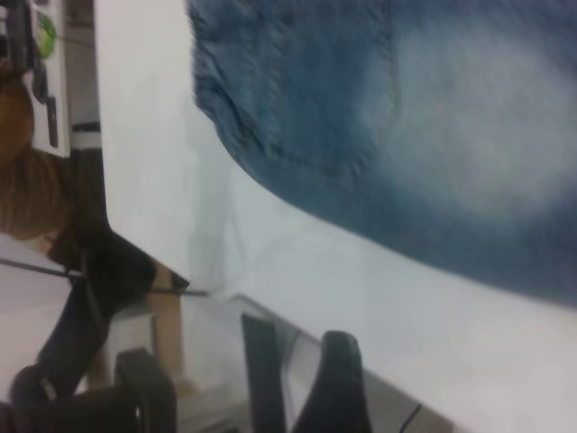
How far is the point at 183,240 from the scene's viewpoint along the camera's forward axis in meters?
0.58

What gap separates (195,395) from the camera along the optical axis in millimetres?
1365

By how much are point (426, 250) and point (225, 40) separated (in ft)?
0.80

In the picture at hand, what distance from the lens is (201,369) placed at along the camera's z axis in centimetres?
133.0

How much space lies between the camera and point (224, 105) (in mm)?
455

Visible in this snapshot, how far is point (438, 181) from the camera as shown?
0.944 ft

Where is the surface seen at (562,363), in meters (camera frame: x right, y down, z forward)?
(0.131, 0.067, 0.260)

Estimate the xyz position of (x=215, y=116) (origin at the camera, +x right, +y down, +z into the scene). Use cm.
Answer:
(-5.7, -8.8, 46.5)

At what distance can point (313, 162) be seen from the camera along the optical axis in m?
0.37

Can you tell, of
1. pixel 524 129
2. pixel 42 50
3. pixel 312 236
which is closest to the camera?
pixel 524 129

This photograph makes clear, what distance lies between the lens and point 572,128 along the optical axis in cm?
23.0

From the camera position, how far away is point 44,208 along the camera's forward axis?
5.341 ft

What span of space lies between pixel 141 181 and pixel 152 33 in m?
0.17

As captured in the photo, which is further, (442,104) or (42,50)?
(42,50)

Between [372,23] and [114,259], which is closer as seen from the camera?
[372,23]

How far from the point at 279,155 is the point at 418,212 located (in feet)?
0.43

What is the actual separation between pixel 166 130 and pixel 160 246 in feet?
0.46

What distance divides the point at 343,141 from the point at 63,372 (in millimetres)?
1887

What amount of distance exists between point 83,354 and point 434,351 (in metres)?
1.81

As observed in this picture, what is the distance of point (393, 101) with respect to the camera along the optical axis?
30.7 centimetres

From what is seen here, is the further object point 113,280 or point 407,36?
point 113,280

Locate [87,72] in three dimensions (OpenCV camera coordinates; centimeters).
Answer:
(-49.1, -37.3, 139.1)

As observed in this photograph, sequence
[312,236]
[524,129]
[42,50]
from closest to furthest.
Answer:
[524,129] < [312,236] < [42,50]
